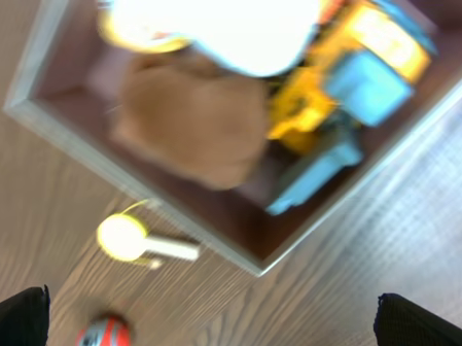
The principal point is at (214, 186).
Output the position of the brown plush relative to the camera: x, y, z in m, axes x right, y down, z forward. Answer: (-0.013, -0.039, 0.195)
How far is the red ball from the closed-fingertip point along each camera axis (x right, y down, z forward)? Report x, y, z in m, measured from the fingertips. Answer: (-0.118, 0.132, 0.261)
